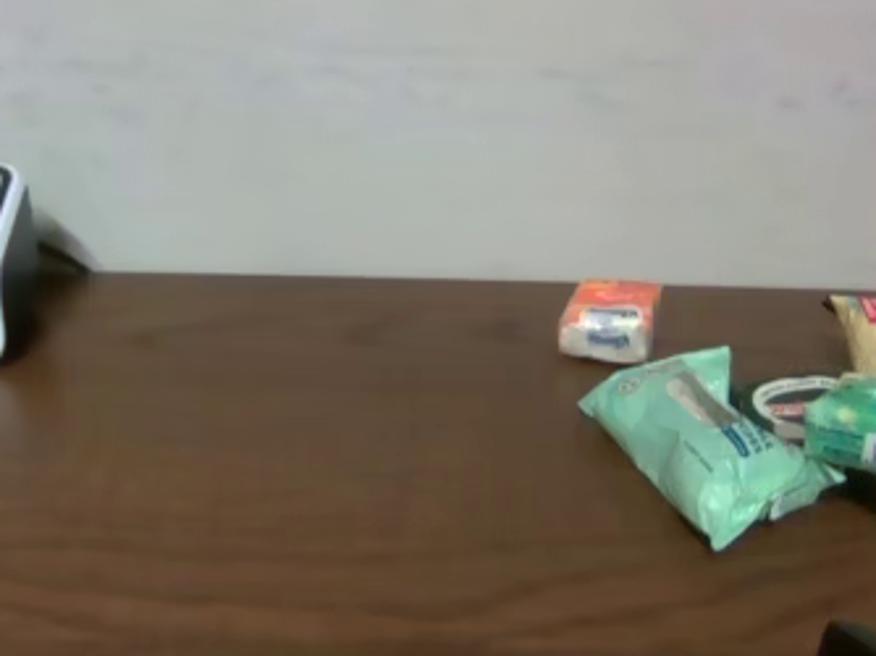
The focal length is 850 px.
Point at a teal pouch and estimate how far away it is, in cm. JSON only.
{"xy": [727, 473], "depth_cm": 36.5}
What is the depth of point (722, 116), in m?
0.556
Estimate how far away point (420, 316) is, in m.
0.565
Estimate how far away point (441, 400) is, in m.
0.472
